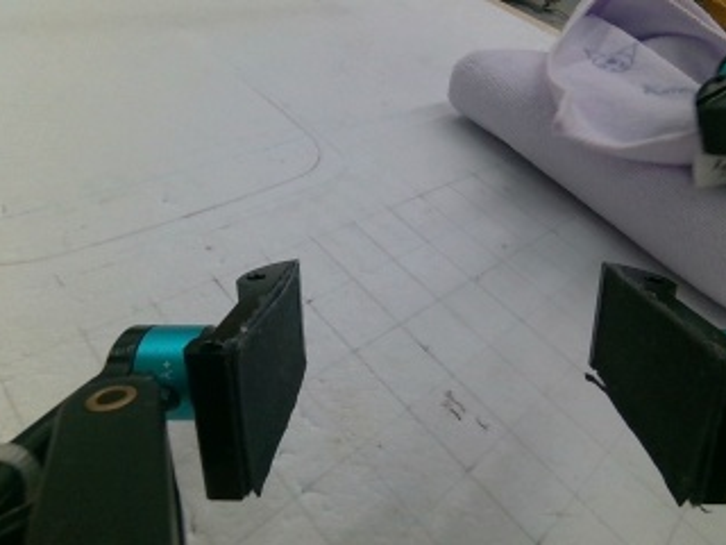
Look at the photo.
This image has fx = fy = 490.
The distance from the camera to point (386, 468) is 0.13 m.
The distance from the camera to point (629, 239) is 0.23 m.
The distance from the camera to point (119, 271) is 0.16 m.
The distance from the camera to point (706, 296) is 0.20 m.
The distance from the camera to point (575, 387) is 0.16 m.
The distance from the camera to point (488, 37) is 0.40 m.
